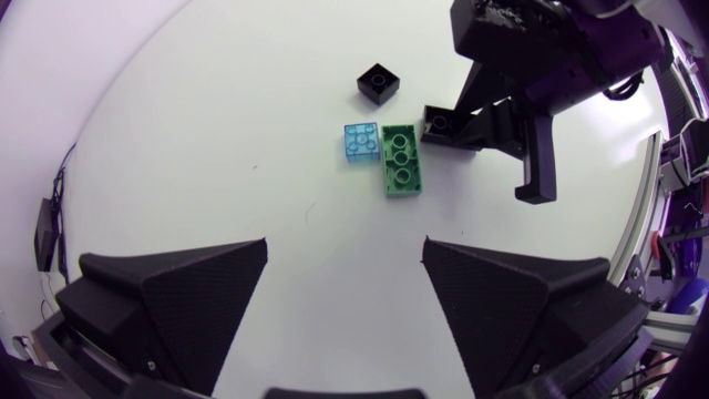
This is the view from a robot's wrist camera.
Ignore everything else; how wide is the small blue brick at (360, 133)?
A. 30 mm
B. 54 mm
C. 99 mm
D. 178 mm

A

length the green brick at (400, 150) please
A. 29 mm
B. 43 mm
C. 63 mm

C

70 mm wide hole, the green brick at (400, 150) pass or not
A. Yes
B. No

A

distance from camera to the green brick at (400, 150)?
A. 806 mm
B. 421 mm
C. 115 mm
D. 220 mm

D

camera to the small blue brick at (360, 133) distance pls
A. 230 mm
B. 494 mm

A

